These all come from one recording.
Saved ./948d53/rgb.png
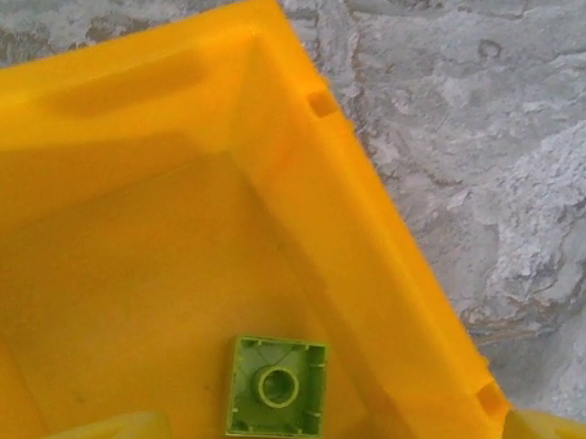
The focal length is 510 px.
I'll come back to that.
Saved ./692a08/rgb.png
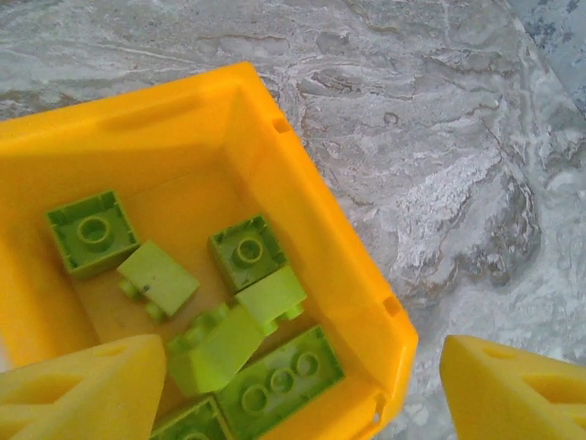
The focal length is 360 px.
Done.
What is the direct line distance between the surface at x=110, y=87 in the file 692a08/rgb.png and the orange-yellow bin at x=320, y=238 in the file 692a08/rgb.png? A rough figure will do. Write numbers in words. one hundred sixty-five millimetres
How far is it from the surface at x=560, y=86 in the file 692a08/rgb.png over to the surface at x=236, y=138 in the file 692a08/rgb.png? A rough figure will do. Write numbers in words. three hundred seventy-five millimetres
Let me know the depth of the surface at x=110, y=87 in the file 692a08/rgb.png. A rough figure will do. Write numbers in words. two hundred eighteen millimetres
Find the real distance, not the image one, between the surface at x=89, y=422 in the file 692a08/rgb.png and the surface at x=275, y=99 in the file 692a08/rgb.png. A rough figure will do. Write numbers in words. two hundred twenty-seven millimetres
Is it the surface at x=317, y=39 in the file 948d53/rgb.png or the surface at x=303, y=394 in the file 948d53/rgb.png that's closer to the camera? the surface at x=303, y=394 in the file 948d53/rgb.png
